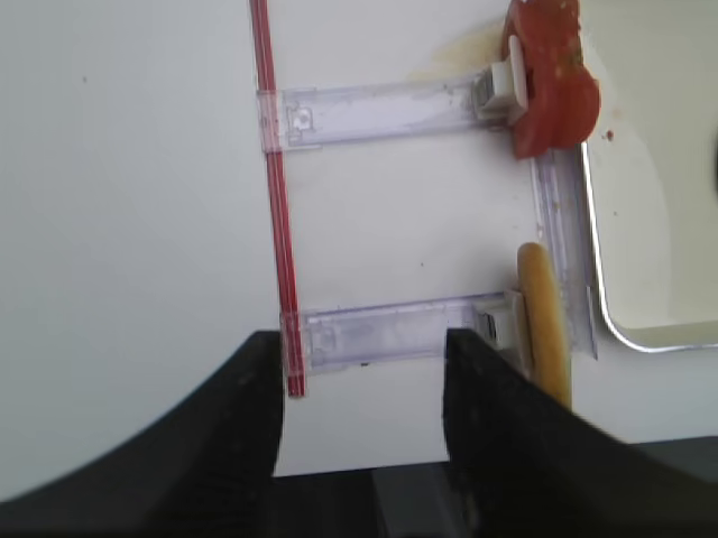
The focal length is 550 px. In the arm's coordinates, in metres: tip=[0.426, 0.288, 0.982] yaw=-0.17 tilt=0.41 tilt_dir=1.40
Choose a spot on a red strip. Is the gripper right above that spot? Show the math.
Red strip: at (260, 17)
Going straight down, the gripper lands at: (359, 300)
Gap right in the image ≈ -0.061 m
Gap up in the image ≈ 0.177 m
Image right, in the arm's axes = (cos(yaw), sin(yaw)) = (cos(-0.17), sin(-0.17)) = (0.986, -0.169)
Image up, in the arm's axes = (-sin(yaw), cos(yaw)) = (0.169, 0.986)
Move = gap right × image right + gap up × image up = -0.061 × (0.986, -0.169) + 0.177 × (0.169, 0.986) = (-0.030, 0.185) m
Target = tip + move = (0.426, 0.288) + (-0.030, 0.185) = (0.396, 0.473) m
Distance to move = √((-0.030)² + 0.185²) = 0.187 m
Lined up (within 0.02 m)? 0.187 ≥ 0.02, so no
